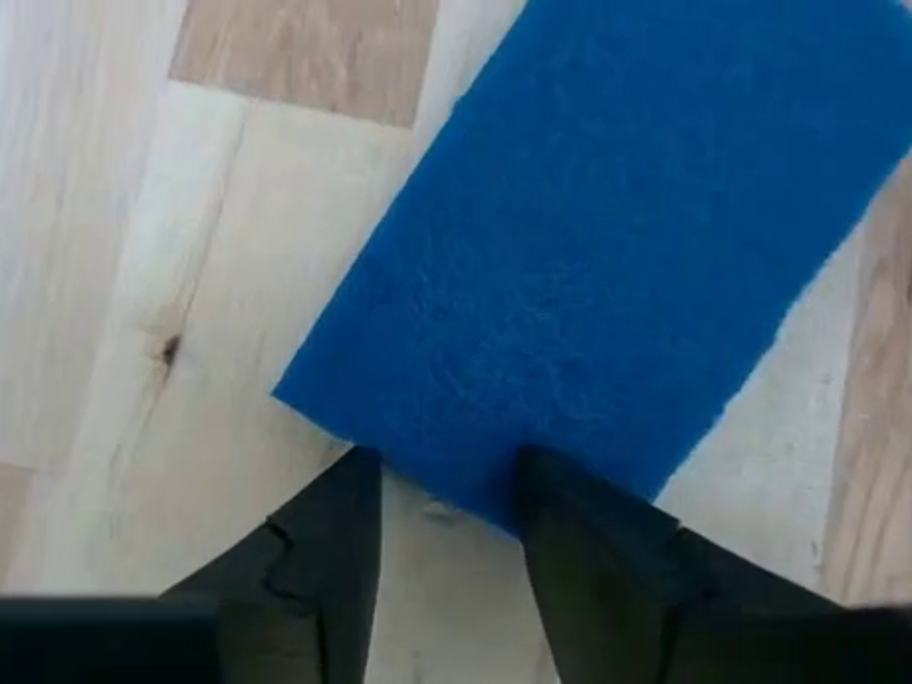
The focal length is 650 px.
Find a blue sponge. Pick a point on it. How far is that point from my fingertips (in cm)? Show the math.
Where the fingertips would meet: at (453, 470), depth ≈ 10.9 cm
Blue sponge: at (677, 137), depth ≈ 10.3 cm
Forward = object depth - fingertip depth = 10.3 - 10.9 = -0.6 cm
Right of the fingertips ≈ 3.5 cm
Down from the fingertips ≈ -5.4 cm
Straight-line distance = sqrt(forward^2 + right^2 + down^2) = sqrt((-0.6)^2 + 3.5^2 + (-5.4)^2) = 6.5 cm
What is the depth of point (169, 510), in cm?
10.9
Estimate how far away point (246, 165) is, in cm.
11.4
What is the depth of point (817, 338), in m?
0.113
